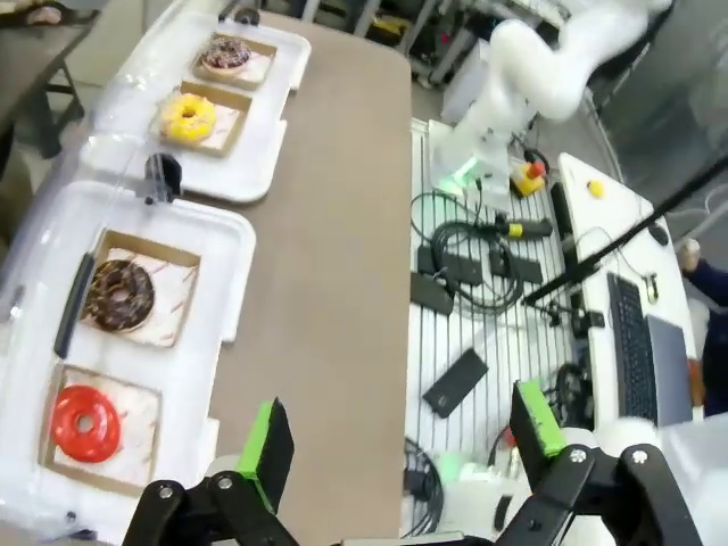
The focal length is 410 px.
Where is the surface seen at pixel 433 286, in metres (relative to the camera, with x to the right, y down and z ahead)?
(0.141, 0.014, 0.809)

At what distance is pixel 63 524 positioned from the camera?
31.4 cm

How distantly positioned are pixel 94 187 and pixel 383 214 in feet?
1.483

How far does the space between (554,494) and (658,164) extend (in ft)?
10.659

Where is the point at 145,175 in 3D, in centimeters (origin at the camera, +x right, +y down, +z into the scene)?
(-28.3, -13.4, 47.5)

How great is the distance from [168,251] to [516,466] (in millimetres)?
658

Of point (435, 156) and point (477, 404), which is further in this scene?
point (435, 156)

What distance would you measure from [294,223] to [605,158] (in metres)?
3.220

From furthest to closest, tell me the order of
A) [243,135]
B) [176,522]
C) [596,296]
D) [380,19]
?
[380,19], [596,296], [243,135], [176,522]

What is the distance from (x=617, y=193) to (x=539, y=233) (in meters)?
0.435

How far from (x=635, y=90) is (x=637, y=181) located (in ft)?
2.737

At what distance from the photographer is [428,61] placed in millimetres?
2440

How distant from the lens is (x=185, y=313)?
0.483 m

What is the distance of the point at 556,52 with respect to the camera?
2.028ft

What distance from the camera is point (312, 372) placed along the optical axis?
0.528 metres

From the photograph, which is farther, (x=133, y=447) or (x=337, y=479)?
(x=337, y=479)

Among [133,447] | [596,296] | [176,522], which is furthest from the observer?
[596,296]

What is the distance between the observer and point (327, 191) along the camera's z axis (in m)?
0.653

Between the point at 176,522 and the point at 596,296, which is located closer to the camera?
the point at 176,522

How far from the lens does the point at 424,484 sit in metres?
0.623

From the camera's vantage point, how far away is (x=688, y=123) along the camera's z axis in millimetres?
2085

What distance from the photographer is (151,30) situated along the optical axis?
45.6 centimetres

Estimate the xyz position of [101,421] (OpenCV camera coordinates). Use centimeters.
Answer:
(-29.1, 15.9, 37.7)
